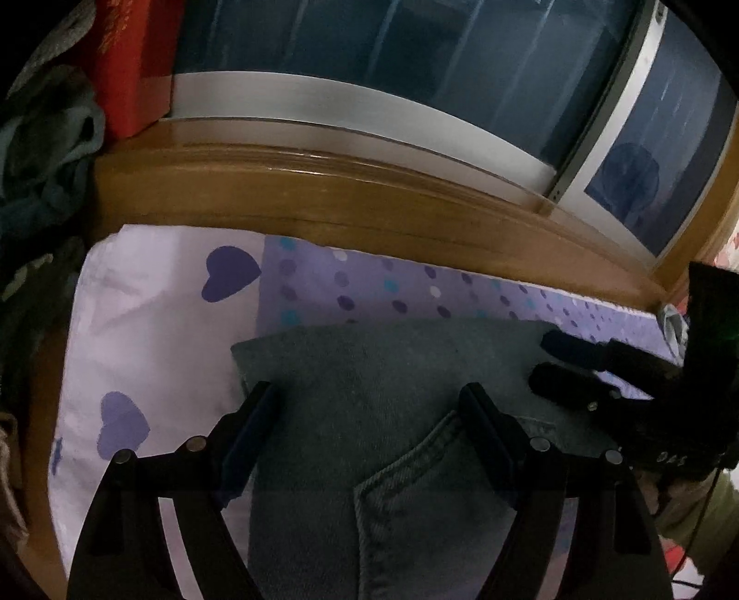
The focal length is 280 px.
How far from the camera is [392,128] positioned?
267 millimetres

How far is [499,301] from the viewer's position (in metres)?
0.244

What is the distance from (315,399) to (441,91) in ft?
1.070

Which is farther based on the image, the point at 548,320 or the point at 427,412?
the point at 548,320

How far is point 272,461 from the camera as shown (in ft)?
0.341

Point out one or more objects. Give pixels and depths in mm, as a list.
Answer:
- purple dotted sheet (370,286): 202 mm
- wooden ledge (324,194): 179 mm
- white heart-print cloth (153,323): 131 mm

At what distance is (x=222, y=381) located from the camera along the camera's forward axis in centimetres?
13.1

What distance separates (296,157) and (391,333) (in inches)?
5.12

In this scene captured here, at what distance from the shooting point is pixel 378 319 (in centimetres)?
18.8

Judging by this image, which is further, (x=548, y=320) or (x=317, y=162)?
(x=548, y=320)

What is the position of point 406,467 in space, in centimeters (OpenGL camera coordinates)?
(1.6, -6.9, -10.9)

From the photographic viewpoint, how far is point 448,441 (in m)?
0.120

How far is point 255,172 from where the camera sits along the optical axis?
15.7cm

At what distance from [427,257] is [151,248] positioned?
21.7 centimetres

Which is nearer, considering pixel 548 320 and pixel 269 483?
pixel 269 483

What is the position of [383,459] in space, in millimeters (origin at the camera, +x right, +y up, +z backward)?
(6, -64, -110)

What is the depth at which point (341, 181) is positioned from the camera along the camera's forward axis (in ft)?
0.574

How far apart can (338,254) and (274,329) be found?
0.079m
